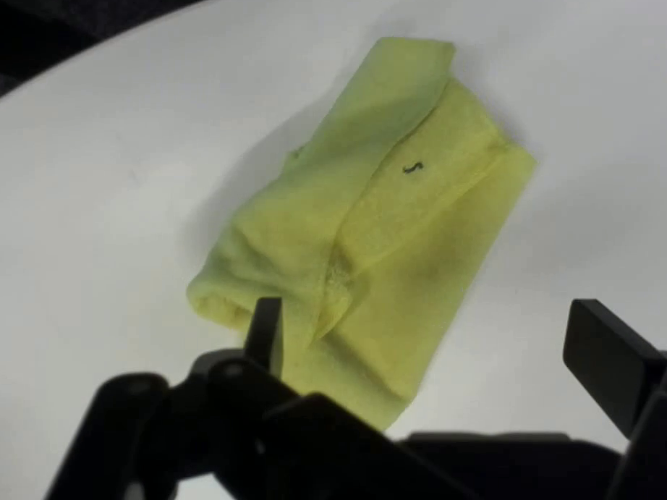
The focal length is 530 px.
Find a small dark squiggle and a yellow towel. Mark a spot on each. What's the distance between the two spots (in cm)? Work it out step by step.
Small dark squiggle: at (413, 168), depth ≈ 27.5 cm
Yellow towel: at (367, 233), depth ≈ 29.3 cm
Gap across the image ≈ 4.0 cm
Depth gap = 29.3 - 27.5 = 1.8 cm
Distance = sqrt(gap across the image^2 + depth gap^2) = sqrt(4.0^2 + 1.8^2) = 4.4 cm
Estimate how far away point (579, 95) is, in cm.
28.4
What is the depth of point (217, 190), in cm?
31.2
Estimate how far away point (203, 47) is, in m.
0.298
